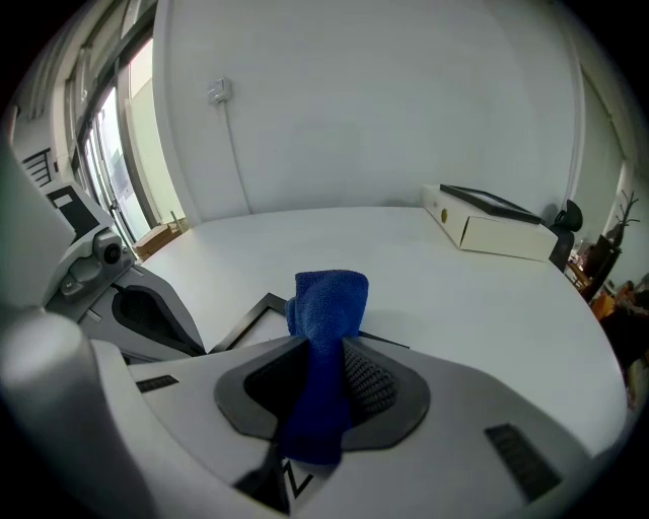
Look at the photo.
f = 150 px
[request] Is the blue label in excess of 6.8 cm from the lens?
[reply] not in the image
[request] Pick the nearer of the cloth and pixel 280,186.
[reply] the cloth
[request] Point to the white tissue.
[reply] no white tissue in view
